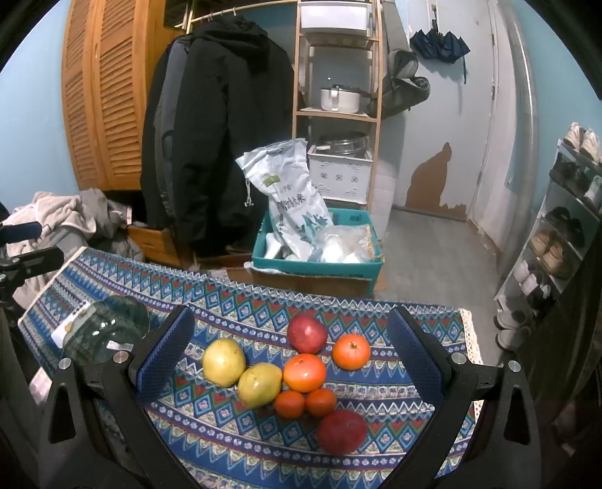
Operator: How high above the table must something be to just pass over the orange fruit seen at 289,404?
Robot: Measured up from the table, the highest point of the orange fruit seen at 289,404 is at 3.6 cm.
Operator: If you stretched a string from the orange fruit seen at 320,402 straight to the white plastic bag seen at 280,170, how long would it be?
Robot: As the crow flies, the orange fruit seen at 320,402 to the white plastic bag seen at 280,170 is 57.0 cm.
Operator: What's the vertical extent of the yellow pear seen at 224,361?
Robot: In this pose, the height of the yellow pear seen at 224,361 is 6.0 cm.
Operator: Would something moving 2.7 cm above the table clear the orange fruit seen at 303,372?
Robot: No.
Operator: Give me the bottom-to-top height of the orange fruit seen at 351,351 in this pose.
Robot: As it sits, the orange fruit seen at 351,351 is 5.3 cm tall.
